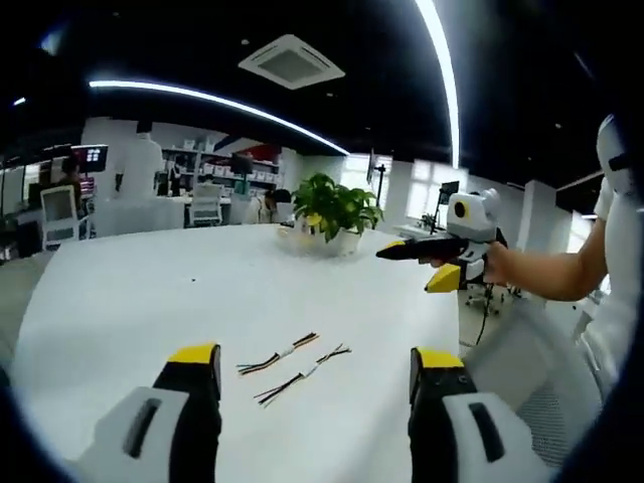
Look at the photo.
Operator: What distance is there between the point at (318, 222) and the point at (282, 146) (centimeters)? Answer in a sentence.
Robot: A string stretched from the point at (318, 222) to the point at (282, 146) would measure 582.7 centimeters.
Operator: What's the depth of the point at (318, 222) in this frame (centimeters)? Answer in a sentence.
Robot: From the lens, the point at (318, 222) is about 80.4 centimeters away.
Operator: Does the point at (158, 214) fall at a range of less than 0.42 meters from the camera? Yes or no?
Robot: No.
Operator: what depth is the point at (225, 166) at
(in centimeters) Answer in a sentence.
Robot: The point at (225, 166) appears at a camera distance of 483.8 centimeters.
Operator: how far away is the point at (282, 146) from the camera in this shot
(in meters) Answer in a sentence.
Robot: The distance from the camera to the point at (282, 146) is 5.714 meters.
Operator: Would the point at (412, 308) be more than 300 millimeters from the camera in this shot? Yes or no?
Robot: Yes.
